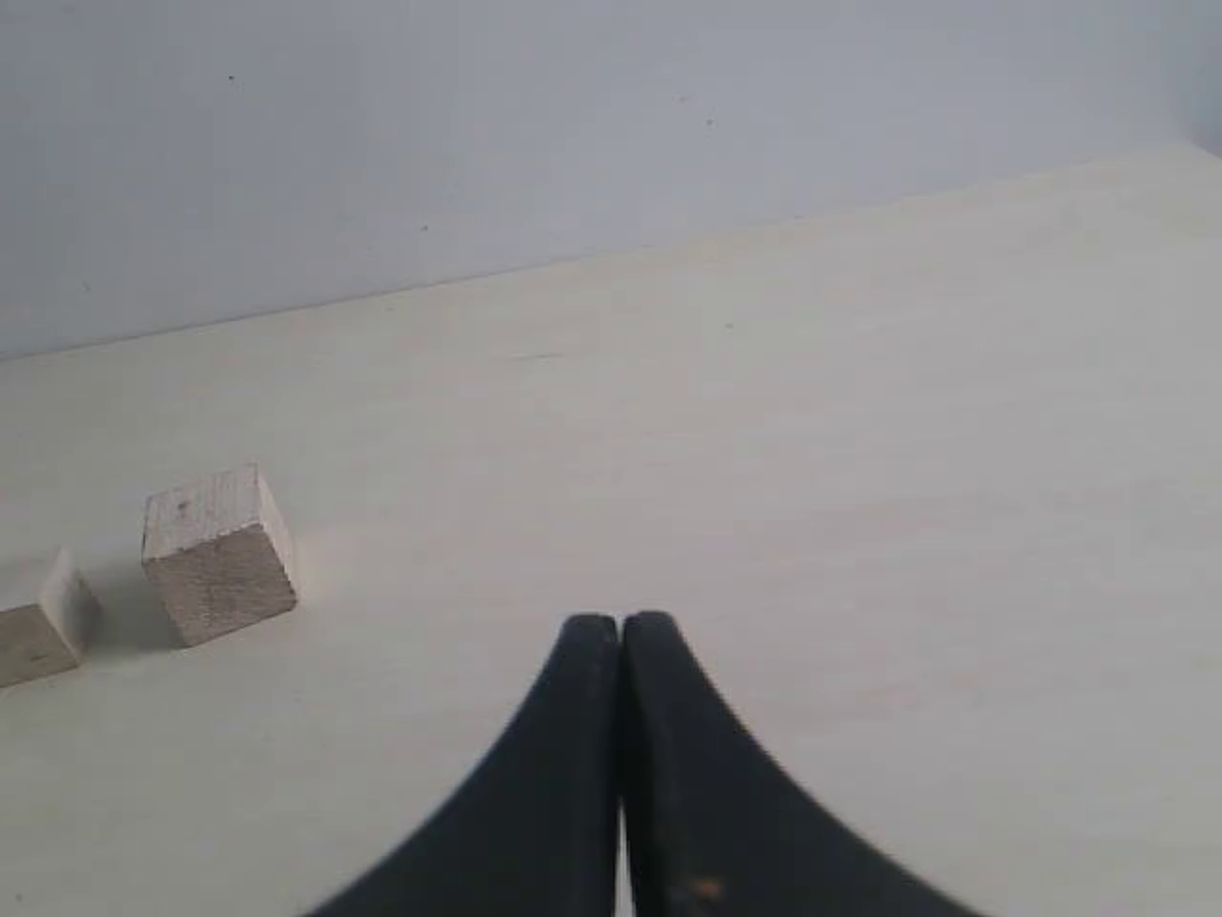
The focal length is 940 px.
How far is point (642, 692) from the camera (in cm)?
9.4
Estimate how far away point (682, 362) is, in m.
0.534
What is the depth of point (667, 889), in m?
0.065
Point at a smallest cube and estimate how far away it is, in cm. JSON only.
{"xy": [218, 545], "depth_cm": 38.7}
